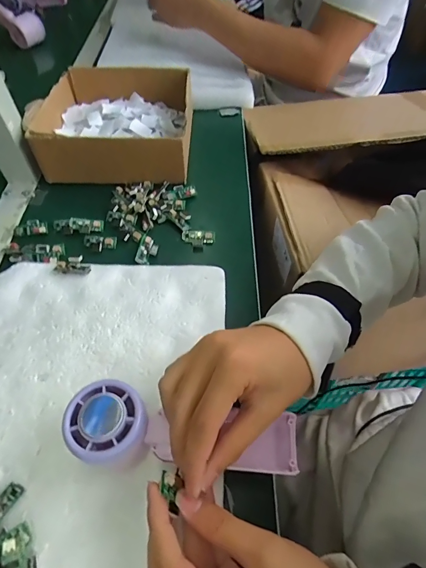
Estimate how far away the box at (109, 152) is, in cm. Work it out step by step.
Edges: (26, 130), (191, 129)
Real size ≈ 24.5 cm
Size in pixels = √((191 - 26)² + (130 - 129)²) = 165 px
Focal length ≈ 360 px
Distance = focal length · real size / size in pixels = 360 · 24.5 / 165 = 53.5 cm
